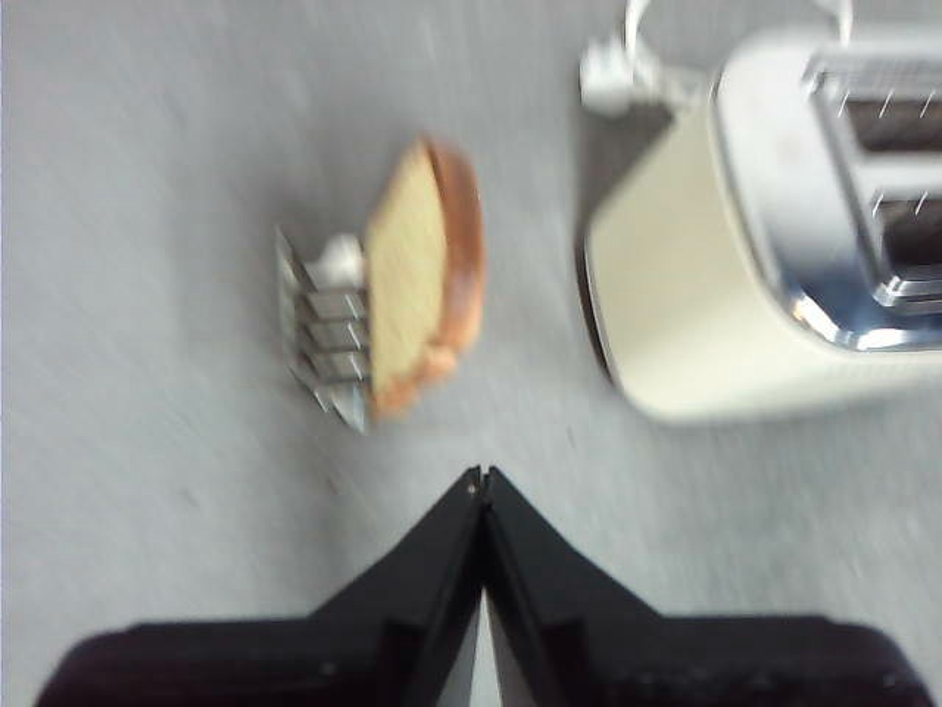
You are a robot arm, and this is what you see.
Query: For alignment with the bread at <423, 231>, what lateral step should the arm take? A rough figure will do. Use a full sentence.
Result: The off-center distance of the bread at <423, 231> from the gripper centerline is 3 centimetres left.
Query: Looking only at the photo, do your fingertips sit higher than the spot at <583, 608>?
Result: Yes.
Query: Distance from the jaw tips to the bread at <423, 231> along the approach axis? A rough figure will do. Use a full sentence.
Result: The forward distance from the fingertips along the gripper's pointing direction to the bread at <423, 231> is 21 centimetres.
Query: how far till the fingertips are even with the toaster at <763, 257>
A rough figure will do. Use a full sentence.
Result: Counting only the direction the gripper points, the toaster at <763, 257> is ahead of the jaw tips by 16 centimetres.
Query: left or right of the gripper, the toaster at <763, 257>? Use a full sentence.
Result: From the hand's current position, the toaster at <763, 257> is to the right.
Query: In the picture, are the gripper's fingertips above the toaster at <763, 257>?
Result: No.
